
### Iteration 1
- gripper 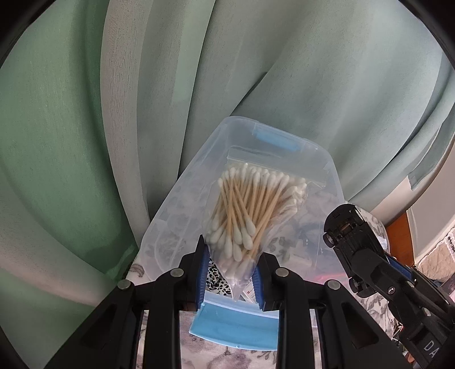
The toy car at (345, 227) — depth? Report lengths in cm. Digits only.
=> 10.7

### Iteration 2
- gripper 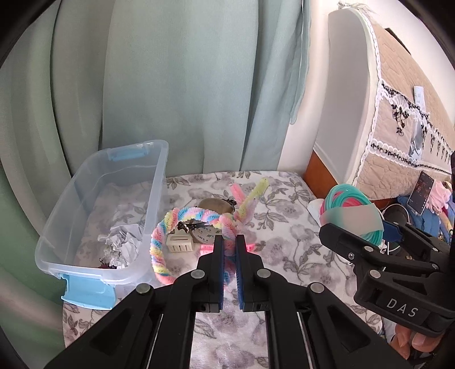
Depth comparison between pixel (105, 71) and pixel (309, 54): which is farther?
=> pixel (309, 54)
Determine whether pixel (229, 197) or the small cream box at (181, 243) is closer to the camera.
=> small cream box at (181, 243)
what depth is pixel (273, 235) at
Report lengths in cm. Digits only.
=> 36.9
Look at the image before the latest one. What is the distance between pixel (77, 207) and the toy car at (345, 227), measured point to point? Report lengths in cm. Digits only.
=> 36.7
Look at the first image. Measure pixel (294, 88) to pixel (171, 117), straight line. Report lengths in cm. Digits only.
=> 21.3
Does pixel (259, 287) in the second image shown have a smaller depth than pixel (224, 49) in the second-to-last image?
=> yep
